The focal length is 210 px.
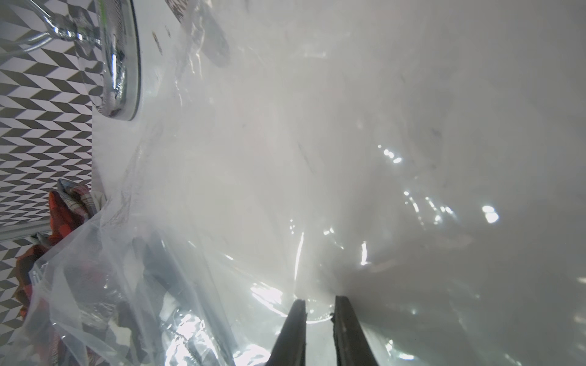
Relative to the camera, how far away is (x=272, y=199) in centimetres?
11.2

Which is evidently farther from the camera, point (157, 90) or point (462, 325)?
point (157, 90)

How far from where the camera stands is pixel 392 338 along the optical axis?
0.082 metres

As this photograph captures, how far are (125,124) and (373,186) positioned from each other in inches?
12.02

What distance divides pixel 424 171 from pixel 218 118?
0.118m

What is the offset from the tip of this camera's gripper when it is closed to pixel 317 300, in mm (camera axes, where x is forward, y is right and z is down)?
(7, 5, 1)

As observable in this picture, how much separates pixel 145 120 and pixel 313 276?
22.0 centimetres

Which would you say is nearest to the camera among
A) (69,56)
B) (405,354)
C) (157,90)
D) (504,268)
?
(504,268)

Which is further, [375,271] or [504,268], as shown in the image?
[375,271]

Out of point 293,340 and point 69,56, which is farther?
point 69,56

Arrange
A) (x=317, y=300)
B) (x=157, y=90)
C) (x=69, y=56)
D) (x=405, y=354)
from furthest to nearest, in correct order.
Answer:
1. (x=69, y=56)
2. (x=157, y=90)
3. (x=317, y=300)
4. (x=405, y=354)

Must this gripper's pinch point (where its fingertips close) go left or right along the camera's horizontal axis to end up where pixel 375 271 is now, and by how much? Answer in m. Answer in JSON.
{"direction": "right", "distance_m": 0.026}

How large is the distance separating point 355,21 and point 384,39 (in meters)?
0.013

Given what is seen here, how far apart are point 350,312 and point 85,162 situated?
2.294 feet

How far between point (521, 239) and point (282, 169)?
0.287ft

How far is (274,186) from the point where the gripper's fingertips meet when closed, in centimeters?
5.6

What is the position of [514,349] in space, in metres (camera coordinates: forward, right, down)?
(0.062, 0.065, 0.046)

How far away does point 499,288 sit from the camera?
61 mm

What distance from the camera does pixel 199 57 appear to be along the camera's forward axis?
0.131m

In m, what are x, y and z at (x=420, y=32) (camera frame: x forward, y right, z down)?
(0.062, 0.037, -0.044)

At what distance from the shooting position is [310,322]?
104mm

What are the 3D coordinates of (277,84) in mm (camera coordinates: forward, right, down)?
(98, -10, -46)

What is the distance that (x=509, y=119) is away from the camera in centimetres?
5.4

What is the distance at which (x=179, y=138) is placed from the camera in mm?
165

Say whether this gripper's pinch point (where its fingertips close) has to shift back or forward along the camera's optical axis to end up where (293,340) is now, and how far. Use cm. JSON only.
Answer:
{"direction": "back", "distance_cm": 2.9}

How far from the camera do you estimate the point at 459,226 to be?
0.210 ft

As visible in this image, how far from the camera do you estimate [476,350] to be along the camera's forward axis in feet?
0.222
